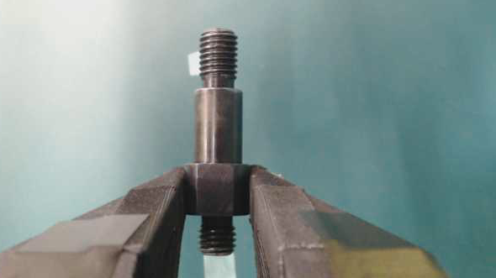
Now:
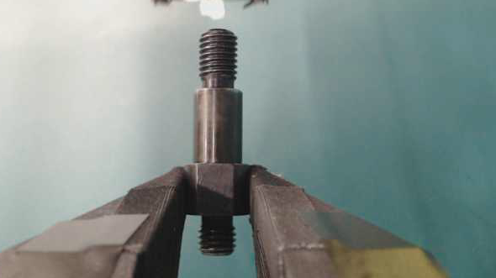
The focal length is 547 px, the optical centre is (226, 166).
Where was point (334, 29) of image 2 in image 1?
out of view
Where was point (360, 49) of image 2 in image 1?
out of view
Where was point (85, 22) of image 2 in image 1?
out of view
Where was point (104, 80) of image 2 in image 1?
out of view
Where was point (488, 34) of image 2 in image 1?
out of view
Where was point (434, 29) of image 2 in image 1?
out of view
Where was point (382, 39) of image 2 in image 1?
out of view
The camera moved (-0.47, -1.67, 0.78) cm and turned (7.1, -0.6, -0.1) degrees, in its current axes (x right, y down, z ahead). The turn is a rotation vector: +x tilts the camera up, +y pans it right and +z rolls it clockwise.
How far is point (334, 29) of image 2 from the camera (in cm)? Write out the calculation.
Same point in image 1: out of view, so can't triangulate
Estimated depth: about 26.8 cm
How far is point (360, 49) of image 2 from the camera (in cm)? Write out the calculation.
Same point in image 1: out of view, so can't triangulate
Estimated depth: about 26.3 cm
